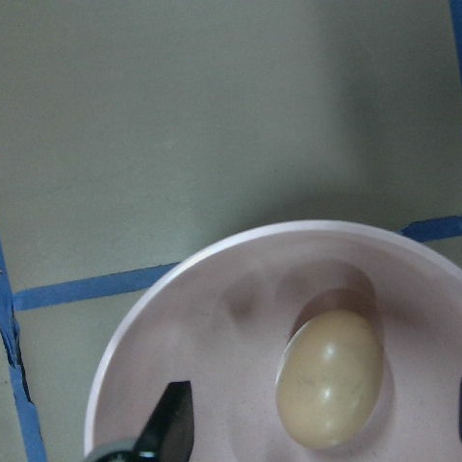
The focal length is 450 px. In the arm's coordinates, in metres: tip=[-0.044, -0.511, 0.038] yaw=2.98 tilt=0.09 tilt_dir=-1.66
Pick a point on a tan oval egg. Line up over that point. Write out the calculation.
Tan oval egg: at (329, 377)
Going straight down, the gripper lands at: (320, 375)
Error right in the image ≈ 0.004 m
Error up in the image ≈ -0.001 m
Image right, in the arm's axes = (cos(yaw), sin(yaw)) = (cos(2.98), sin(2.98)) = (-0.987, 0.161)
Image up, in the arm's axes = (-sin(yaw), cos(yaw)) = (-0.161, -0.987)
Move = error right · image right + error up · image up = 0.004 · (-0.987, 0.161) + (-0.001) · (-0.161, -0.987) = (-0.004, 0.002) m
Target = tip + move = (-0.044, -0.511) + (-0.004, 0.002) = (-0.048, -0.509) m
Length of the move = √((-0.004)² + 0.002²) = 0.004 m
Lined up already (within 0.02 m)? 0.004 < 0.02, so yes
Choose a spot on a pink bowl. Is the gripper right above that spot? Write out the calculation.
Pink bowl: at (214, 324)
Going straight down, the gripper lands at: (320, 375)
Error right in the image ≈ -0.045 m
Error up in the image ≈ 0.017 m
Image right, in the arm's axes = (cos(yaw), sin(yaw)) = (cos(2.98), sin(2.98)) = (-0.987, 0.161)
Image up, in the arm's axes = (-sin(yaw), cos(yaw)) = (-0.161, -0.987)
Move = error right · image right + error up · image up = -0.045 · (-0.987, 0.161) + 0.017 · (-0.161, -0.987) = (0.042, -0.024) m
Target = tip + move = (-0.044, -0.511) + (0.042, -0.024) = (-0.002, -0.535) m
Length of the move = √(0.042² + (-0.024)²) = 0.048 m
Lined up (within 0.02 m)? 0.048 ≥ 0.02, so no
